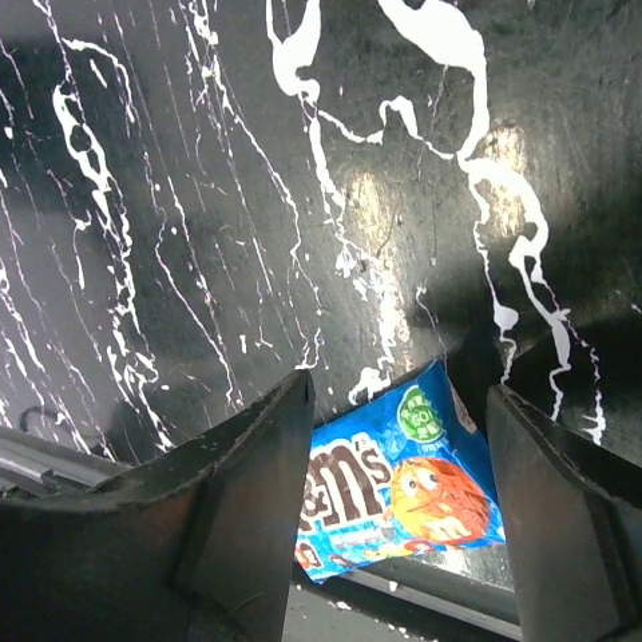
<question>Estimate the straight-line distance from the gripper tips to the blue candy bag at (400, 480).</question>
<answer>That's about 2.8 centimeters.</answer>
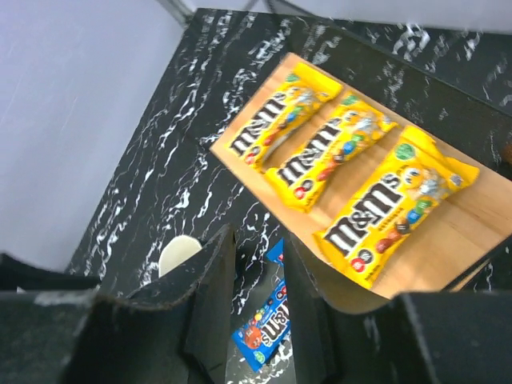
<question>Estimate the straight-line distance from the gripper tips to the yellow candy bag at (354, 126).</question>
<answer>That's about 17.6 centimeters.</answer>
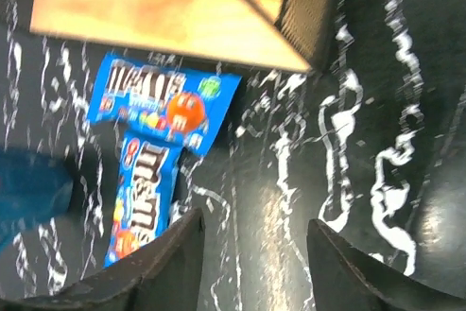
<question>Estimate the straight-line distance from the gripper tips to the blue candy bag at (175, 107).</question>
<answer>That's about 16.9 centimeters.</answer>
